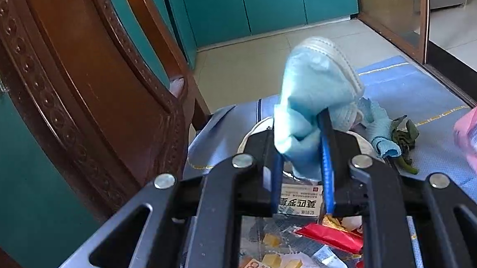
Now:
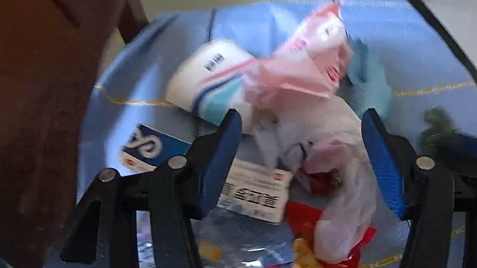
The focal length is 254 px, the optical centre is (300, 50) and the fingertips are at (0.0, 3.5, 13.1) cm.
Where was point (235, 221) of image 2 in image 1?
[288, 220]
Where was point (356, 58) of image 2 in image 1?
[365, 109]
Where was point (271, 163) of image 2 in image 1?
[310, 182]
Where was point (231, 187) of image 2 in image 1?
[285, 200]
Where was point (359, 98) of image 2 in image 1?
[371, 133]
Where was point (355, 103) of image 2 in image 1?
[364, 137]
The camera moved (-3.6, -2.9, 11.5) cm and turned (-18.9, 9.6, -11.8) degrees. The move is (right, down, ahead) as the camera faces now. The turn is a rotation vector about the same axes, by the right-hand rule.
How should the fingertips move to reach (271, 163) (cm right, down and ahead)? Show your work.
Same point in image 1: (310, 182)
Lens distortion: too large to triangulate
Depth by eye ≈ 16.9 cm
Right of the camera ≈ -2.1 cm
Down from the camera ≈ 8.1 cm
From the fingertips = (right, down, depth) - fingertips = (-2.1, 8.1, 16.9) - (0.0, 3.5, 13.1) = (-2.1, 4.6, 3.8) cm
Would the fingertips close on that exact spot? no
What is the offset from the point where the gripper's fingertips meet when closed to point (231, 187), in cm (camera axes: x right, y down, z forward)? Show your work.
Same point in image 1: (285, 200)
Lens distortion: too large to triangulate
Depth by eye ≈ 15.5 cm
Right of the camera ≈ -4.8 cm
Down from the camera ≈ 9.6 cm
From the fingertips = (right, down, depth) - fingertips = (-4.8, 9.6, 15.5) - (0.0, 3.5, 13.1) = (-4.8, 6.1, 2.4) cm
Would the fingertips close on that exact spot? no
